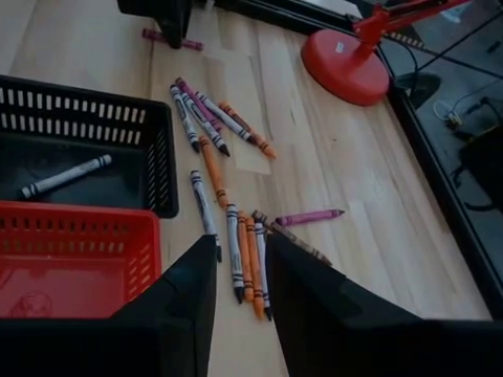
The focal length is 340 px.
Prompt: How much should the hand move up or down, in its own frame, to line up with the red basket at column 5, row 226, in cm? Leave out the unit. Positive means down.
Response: 4.1

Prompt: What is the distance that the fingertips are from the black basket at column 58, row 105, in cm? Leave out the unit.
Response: 23.1

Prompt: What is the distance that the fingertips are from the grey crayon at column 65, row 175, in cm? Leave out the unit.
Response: 21.3

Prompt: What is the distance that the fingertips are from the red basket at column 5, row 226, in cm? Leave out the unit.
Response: 17.4

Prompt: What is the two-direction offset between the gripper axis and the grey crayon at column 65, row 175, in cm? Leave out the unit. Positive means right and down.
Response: [-12.7, 3.1]

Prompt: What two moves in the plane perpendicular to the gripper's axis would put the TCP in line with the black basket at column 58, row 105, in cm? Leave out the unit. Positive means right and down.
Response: [-13.3, -2.3]

